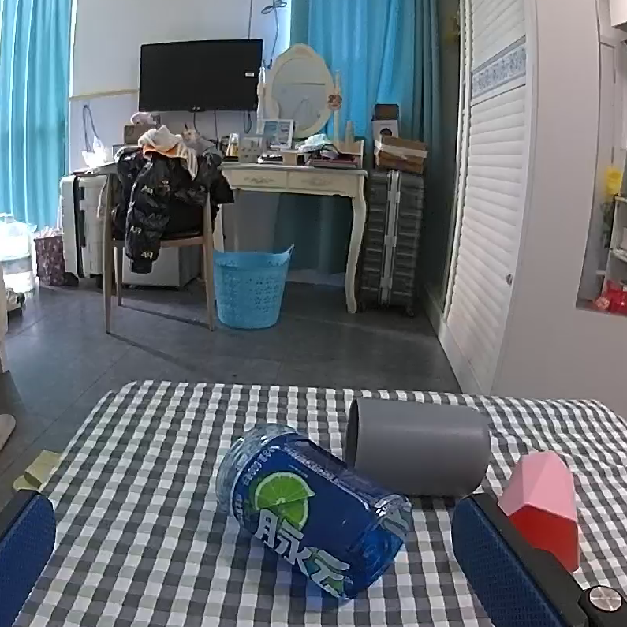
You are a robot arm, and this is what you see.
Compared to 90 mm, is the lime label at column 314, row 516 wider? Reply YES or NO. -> NO
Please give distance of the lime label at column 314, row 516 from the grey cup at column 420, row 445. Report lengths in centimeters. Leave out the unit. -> 10.7
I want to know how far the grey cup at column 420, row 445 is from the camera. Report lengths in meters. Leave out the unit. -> 0.313
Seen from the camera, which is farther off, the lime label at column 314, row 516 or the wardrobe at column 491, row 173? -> wardrobe
